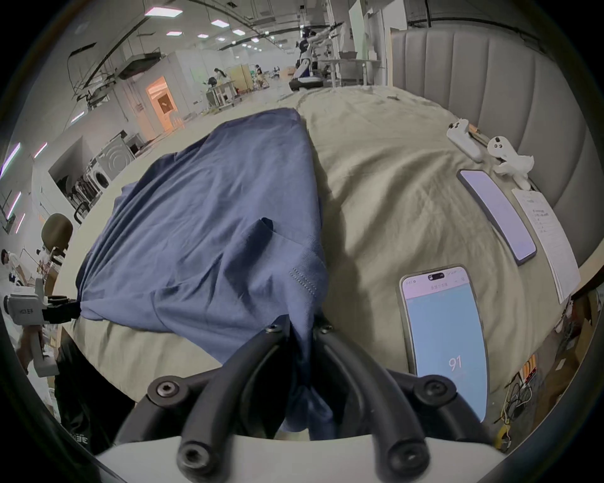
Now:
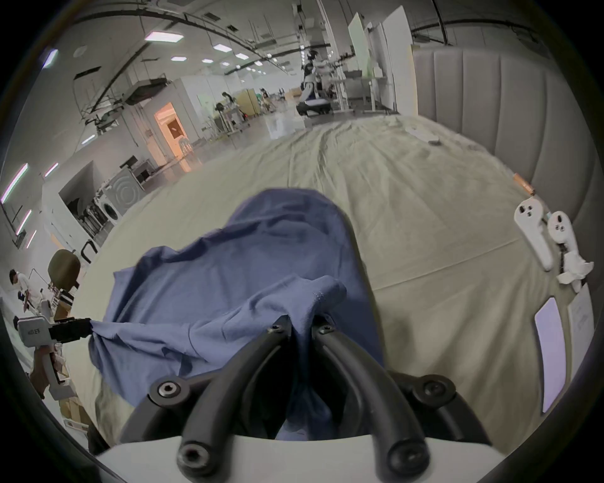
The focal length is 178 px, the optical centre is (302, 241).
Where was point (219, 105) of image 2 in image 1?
[212, 79]
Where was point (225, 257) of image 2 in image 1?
[222, 144]
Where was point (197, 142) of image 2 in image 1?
[188, 116]
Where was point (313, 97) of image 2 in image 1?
[307, 75]
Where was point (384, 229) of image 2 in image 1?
[330, 126]
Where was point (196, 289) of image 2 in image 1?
[199, 161]
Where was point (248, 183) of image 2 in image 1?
hidden
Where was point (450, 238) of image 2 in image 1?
[377, 129]
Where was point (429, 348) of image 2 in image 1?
[351, 160]
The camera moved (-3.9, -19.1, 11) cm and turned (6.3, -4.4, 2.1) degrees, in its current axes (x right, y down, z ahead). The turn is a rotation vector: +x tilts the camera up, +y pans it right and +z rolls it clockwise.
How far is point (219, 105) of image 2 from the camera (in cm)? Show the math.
Match in image 1: (212, 79)
Lens distortion: too large to triangulate
Depth ≈ 422.9 cm
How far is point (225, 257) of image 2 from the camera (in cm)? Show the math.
Match in image 1: (222, 144)
Lens distortion: too large to triangulate
Depth ≈ 25.1 cm
